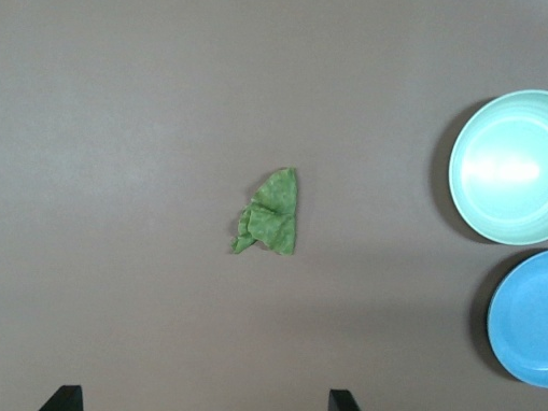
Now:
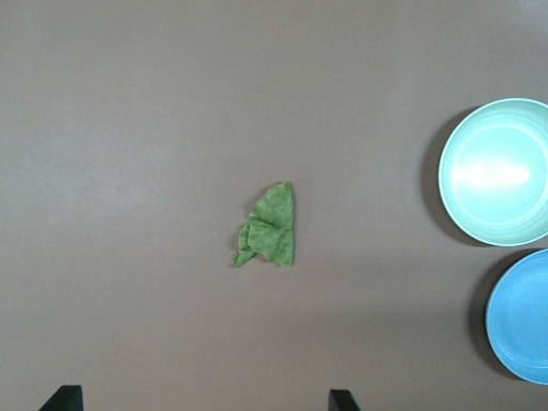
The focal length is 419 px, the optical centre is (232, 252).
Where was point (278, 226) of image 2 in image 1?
[280, 213]
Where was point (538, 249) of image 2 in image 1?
[546, 249]
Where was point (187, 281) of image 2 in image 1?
[184, 266]
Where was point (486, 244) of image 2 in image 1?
[492, 242]
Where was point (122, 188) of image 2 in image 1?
[119, 167]
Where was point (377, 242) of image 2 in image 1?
[381, 234]
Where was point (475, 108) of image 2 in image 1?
[491, 98]
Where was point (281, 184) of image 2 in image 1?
[285, 170]
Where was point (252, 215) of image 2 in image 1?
[253, 201]
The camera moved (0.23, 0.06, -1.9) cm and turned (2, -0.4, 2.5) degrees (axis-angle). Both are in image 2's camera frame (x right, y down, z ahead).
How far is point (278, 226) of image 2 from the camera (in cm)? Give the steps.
In image 1: (280, 213)
Lens distortion: small
Corrected for the turn = (280, 213) rotated by (-2, 0.4, -2.5) degrees = (281, 226)
Shift in x = 281 - 278 = 3 px, too small to triangulate
Estimated depth ≈ 57.4 cm
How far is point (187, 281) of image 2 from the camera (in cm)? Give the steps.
In image 1: (184, 266)
Lens distortion: small
Corrected for the turn = (184, 266) rotated by (-2, 0.4, -2.5) degrees = (188, 283)
Shift in y = 283 - 281 = 2 px, too small to triangulate
Estimated depth ≈ 60.1 cm
